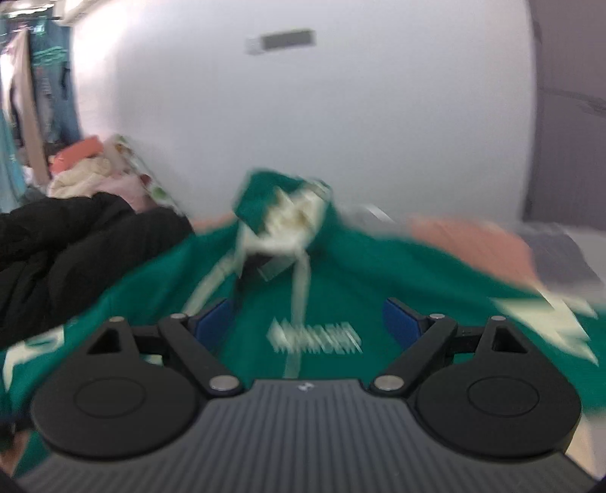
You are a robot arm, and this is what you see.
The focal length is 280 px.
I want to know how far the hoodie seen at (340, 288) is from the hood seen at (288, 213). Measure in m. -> Roughly 0.163 metres in a straight line.
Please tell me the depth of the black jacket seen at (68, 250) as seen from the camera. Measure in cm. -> 39.1 centimetres from the camera.
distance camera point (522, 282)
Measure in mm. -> It's 306 millimetres away.
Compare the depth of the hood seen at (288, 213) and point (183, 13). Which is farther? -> Point (183, 13) is further away.
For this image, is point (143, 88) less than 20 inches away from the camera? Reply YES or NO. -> NO.
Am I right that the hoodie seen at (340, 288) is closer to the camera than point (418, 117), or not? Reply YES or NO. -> YES.
